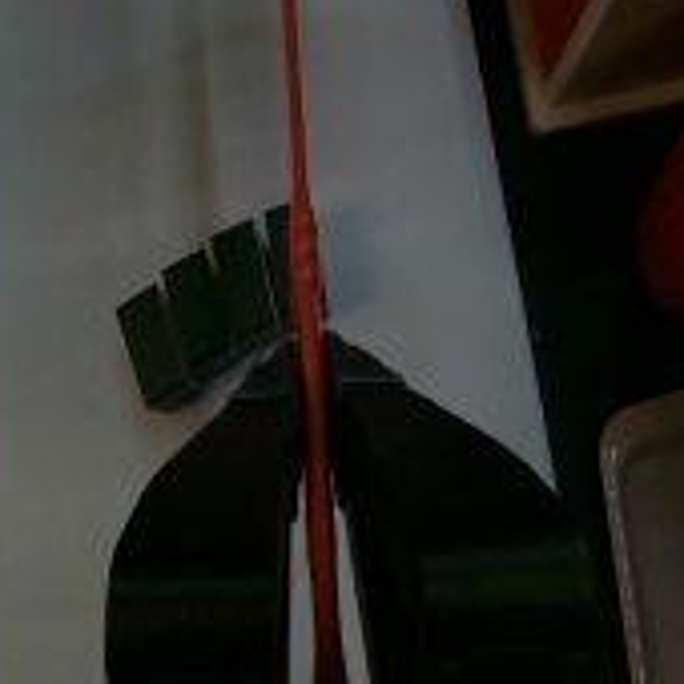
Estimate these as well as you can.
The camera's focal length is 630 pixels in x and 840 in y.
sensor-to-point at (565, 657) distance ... 3.0 inches
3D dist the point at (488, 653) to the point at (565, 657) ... 0.3 inches
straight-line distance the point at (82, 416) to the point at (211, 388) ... 2.6 inches
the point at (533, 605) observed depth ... 2.9 inches
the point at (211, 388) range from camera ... 12.1 inches
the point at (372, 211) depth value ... 12.5 inches
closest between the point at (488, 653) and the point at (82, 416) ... the point at (488, 653)
